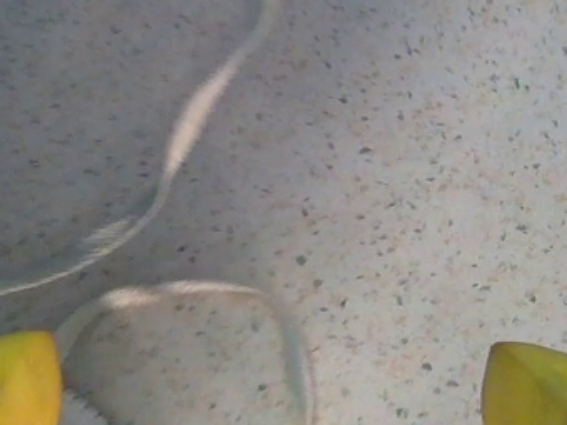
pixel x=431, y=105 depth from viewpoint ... 0.263 m.
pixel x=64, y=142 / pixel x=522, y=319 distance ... 0.186 m.
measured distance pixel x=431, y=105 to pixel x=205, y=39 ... 0.097 m.
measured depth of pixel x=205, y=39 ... 0.266 m.
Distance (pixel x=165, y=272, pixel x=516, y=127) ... 0.150 m.
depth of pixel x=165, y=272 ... 0.242 m.
